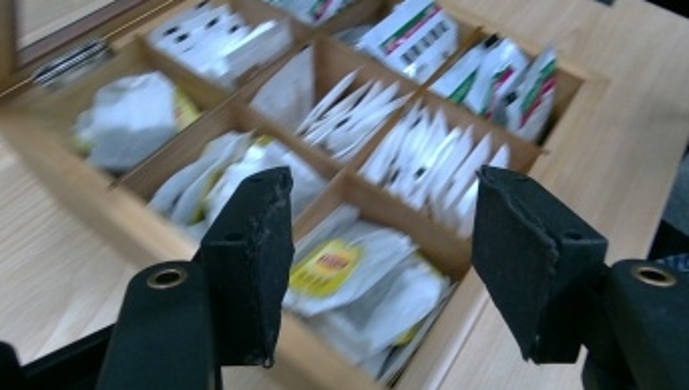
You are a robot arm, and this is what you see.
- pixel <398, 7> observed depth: 28.0 cm
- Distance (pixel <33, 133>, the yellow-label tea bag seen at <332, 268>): 14.4 cm
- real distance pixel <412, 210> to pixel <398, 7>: 15.7 cm
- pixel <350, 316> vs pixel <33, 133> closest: Pixel <350, 316>
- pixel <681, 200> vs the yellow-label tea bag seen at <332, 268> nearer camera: The yellow-label tea bag seen at <332, 268>
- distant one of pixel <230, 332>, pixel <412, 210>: Pixel <412, 210>
